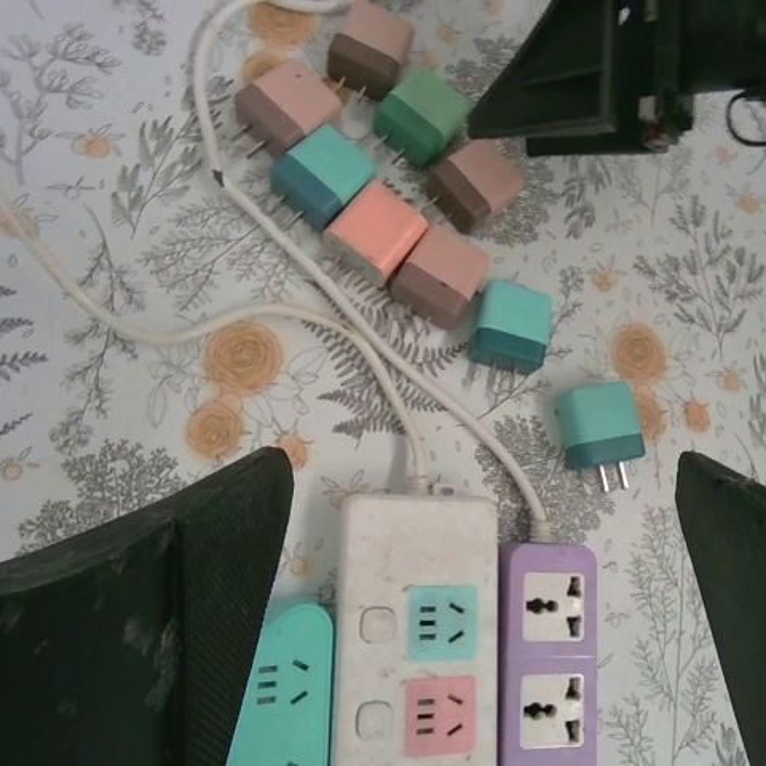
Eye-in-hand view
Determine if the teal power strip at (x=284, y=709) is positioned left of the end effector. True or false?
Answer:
true
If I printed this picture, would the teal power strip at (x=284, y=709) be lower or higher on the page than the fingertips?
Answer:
lower
